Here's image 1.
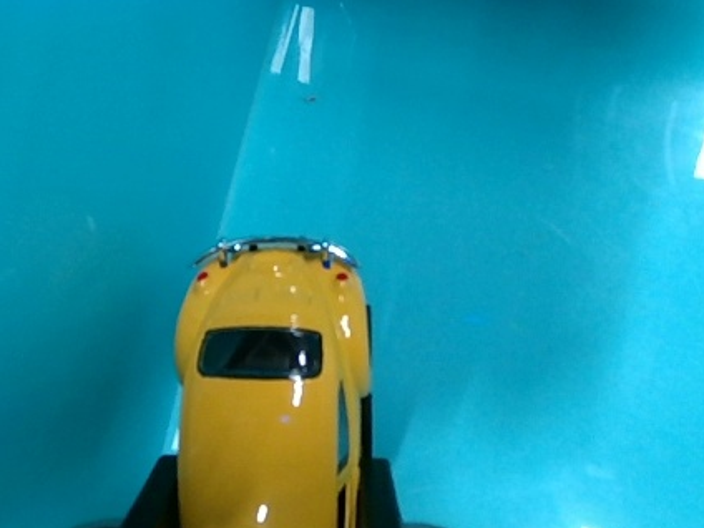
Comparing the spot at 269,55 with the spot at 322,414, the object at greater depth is the spot at 269,55.
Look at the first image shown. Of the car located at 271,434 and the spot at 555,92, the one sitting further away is the spot at 555,92.
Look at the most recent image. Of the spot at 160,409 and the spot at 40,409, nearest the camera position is the spot at 40,409.
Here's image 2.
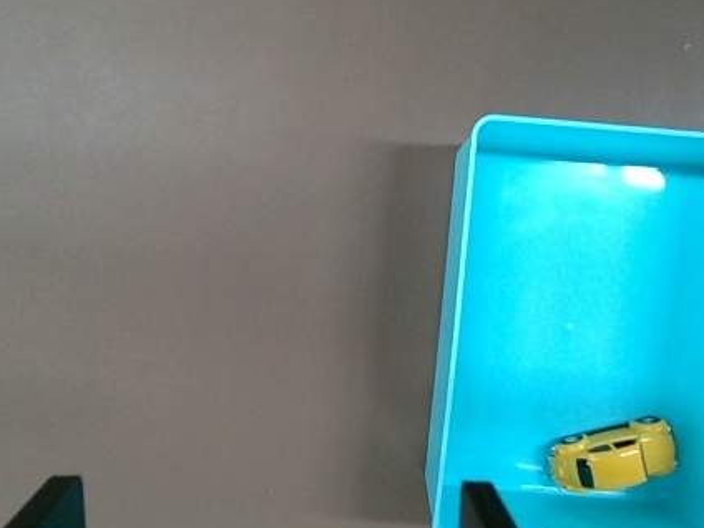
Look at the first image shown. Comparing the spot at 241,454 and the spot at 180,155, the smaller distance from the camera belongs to the spot at 241,454.
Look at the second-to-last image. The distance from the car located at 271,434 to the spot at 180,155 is 7.2 cm.
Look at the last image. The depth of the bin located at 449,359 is 47.1 cm.
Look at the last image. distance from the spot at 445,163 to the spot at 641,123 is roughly 17.0 cm
